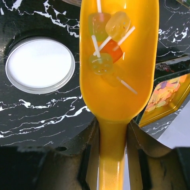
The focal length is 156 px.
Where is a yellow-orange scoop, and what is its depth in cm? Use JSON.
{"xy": [115, 99], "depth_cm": 12.0}
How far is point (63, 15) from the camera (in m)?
0.183
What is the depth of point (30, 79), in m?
0.215
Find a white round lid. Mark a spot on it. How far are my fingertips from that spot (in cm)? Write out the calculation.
Where the fingertips would meet: pixel (112, 116), depth: about 14.9 cm
White round lid: pixel (40, 65), depth: about 20.8 cm
Ahead = object depth - fingertip depth = 20.8 - 14.9 = 5.9 cm
Right of the fingertips: about -9.8 cm
Down from the fingertips: about -6.2 cm
Straight-line distance = sqrt(ahead^2 + right^2 + down^2) = sqrt(5.9^2 + (-9.8)^2 + (-6.2)^2) = 13.0 cm
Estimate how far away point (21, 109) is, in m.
0.245
